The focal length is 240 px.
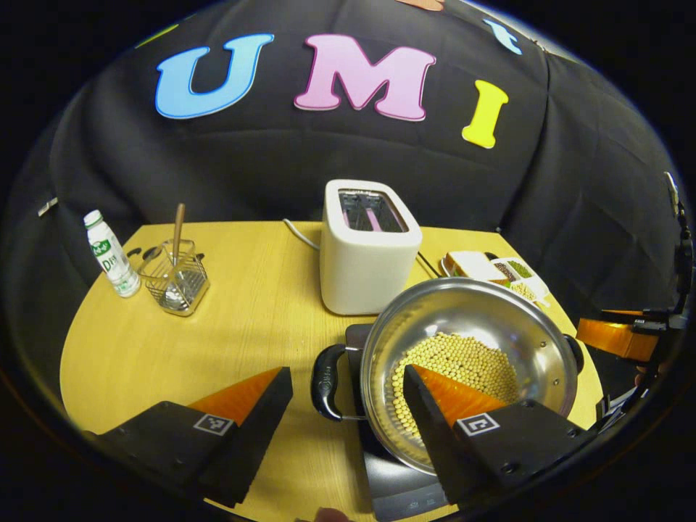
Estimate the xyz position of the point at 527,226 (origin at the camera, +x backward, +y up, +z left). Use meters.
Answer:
(-0.723, 0.162, -0.724)

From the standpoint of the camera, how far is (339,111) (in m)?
0.495

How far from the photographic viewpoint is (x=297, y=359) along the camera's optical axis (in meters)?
0.291

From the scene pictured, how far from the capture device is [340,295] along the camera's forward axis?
1.083 feet

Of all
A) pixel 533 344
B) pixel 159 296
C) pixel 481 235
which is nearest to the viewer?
pixel 533 344

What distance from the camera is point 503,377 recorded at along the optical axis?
21.9 cm

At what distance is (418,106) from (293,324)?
2.235 ft

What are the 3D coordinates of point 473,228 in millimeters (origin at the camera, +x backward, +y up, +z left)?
(-830, 149, -506)

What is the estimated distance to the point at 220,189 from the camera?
1.905ft

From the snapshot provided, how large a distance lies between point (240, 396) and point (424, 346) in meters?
0.229

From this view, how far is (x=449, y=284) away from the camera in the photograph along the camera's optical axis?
26.5 centimetres

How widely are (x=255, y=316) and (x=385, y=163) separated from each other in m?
0.559

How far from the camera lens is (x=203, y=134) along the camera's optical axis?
0.448 m

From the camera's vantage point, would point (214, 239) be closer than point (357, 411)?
No

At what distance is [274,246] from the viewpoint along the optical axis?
1.651 feet

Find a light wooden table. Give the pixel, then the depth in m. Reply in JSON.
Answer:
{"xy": [232, 326], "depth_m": 0.320}

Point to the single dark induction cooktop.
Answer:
(391, 478)

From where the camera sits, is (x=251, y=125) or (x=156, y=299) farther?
(x=251, y=125)

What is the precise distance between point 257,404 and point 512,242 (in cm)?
103.5
